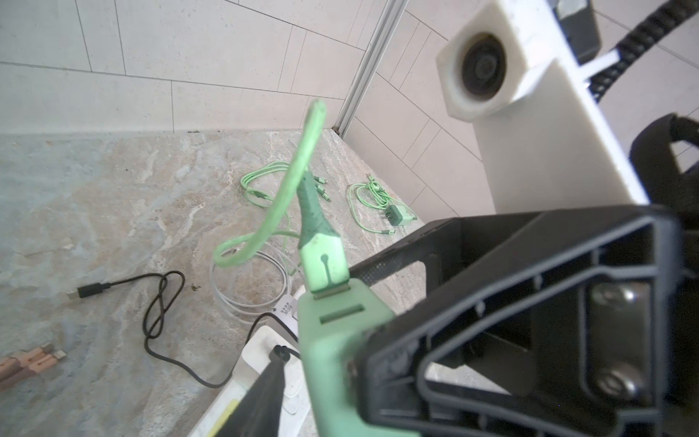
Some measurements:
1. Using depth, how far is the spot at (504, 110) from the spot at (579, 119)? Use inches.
~1.0 inches.
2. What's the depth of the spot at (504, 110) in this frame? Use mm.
~100 millimeters.
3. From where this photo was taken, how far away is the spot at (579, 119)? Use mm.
~83 millimeters.
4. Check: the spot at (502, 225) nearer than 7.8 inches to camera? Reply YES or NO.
YES.
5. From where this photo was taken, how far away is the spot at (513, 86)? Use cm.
~8.3 centimeters.
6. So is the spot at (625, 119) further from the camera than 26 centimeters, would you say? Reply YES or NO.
YES.
